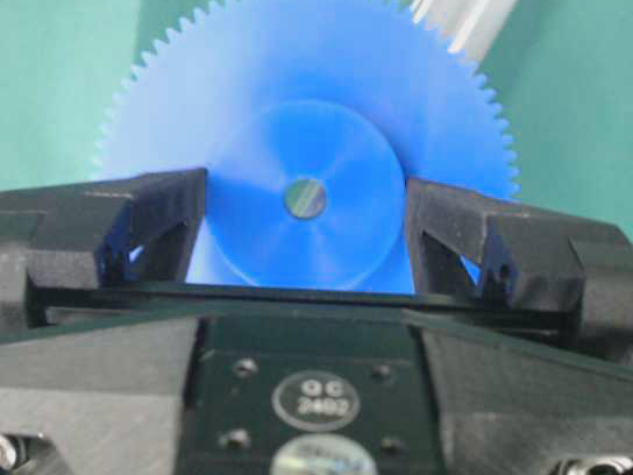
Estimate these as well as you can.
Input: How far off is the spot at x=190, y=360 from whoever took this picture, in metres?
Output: 0.090 metres
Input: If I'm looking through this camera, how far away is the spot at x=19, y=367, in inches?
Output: 3.5 inches
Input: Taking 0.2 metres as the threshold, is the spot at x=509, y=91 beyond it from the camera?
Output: yes
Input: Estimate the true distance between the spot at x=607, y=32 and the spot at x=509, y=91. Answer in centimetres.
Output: 4.4 centimetres
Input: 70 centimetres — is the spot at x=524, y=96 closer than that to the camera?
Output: yes
